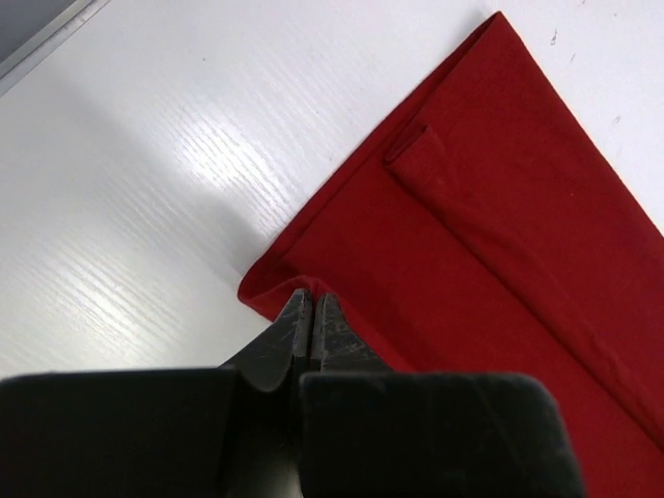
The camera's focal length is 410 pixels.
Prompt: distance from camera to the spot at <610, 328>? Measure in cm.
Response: Approximately 29.9 centimetres

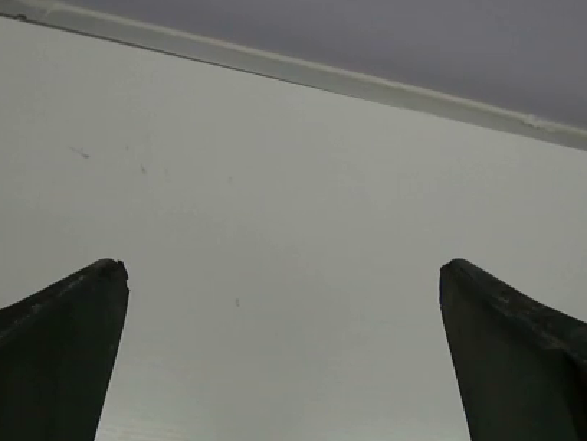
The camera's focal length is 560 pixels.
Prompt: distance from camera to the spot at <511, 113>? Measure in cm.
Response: Approximately 64.5 centimetres

